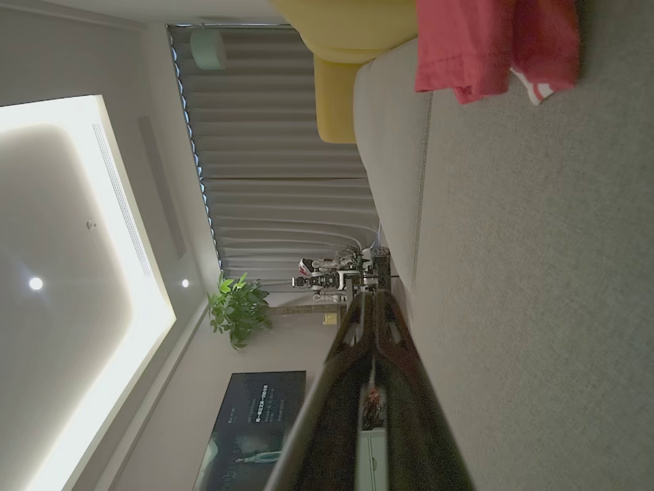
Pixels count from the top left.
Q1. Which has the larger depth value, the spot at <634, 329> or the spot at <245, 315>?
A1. spot at <245, 315>

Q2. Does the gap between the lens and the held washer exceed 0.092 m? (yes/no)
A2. no held washer visible

